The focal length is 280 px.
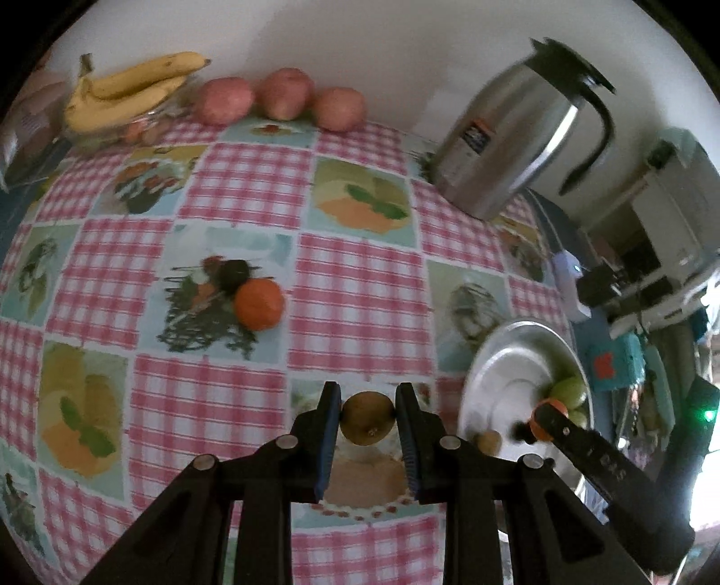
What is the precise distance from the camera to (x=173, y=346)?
16.9 cm

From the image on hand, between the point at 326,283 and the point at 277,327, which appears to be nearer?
the point at 277,327

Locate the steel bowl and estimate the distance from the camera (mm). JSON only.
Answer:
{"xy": [500, 359], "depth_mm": 257}

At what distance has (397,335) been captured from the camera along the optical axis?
0.762 ft

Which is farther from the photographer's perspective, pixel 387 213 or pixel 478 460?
pixel 387 213

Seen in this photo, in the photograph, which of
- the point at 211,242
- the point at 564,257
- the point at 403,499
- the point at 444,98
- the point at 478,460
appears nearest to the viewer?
the point at 478,460

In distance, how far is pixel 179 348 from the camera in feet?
0.559

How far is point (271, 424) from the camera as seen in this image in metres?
0.176

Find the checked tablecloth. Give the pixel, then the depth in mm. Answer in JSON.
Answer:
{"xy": [360, 289], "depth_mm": 237}

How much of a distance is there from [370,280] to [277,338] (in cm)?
9.6

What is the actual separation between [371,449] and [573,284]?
37.4 cm

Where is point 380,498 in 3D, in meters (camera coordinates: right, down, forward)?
(0.012, 0.139, 0.179)

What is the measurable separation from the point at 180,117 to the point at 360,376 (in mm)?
406

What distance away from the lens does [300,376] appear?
195 millimetres

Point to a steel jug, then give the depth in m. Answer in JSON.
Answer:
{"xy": [516, 134], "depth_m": 0.219}

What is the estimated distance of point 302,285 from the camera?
0.221m

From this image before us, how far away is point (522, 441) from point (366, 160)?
371mm

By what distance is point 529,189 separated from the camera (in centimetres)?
45.4

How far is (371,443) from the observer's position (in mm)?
114

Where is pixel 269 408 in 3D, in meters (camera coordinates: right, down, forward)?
(-0.067, 0.064, 0.179)

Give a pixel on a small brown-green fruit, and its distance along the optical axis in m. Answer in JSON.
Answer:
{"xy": [368, 419], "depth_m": 0.111}
